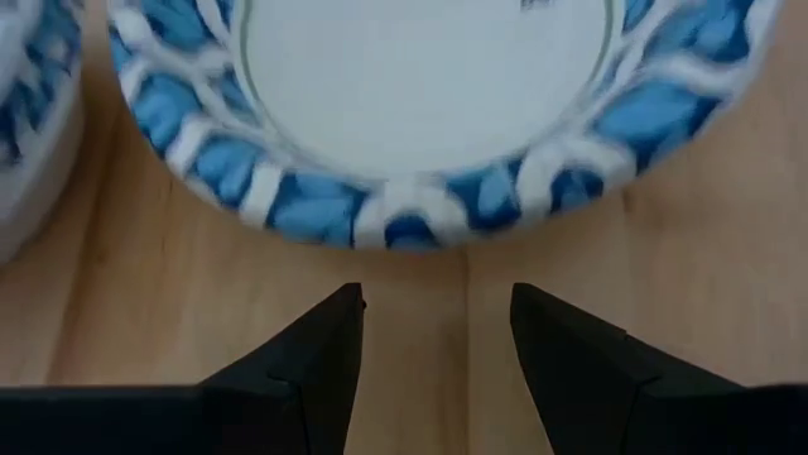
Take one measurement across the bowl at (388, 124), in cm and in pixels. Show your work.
True span ≈ 13.9 cm
Edge pixels: (139, 125), (707, 125)
Span in the image = 707 - 139 = 568 px
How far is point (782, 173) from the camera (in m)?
0.12
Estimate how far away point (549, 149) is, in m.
0.10
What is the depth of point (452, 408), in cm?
11.5
